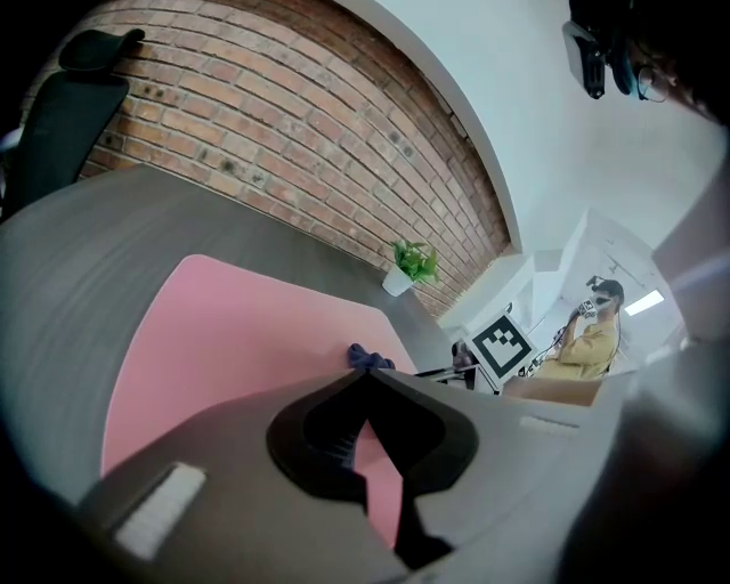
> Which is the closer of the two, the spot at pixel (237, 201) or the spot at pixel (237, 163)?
the spot at pixel (237, 163)
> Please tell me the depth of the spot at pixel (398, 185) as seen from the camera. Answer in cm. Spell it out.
fifty-eight centimetres
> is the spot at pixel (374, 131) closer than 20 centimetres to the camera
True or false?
false
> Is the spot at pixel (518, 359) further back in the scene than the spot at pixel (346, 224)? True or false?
false
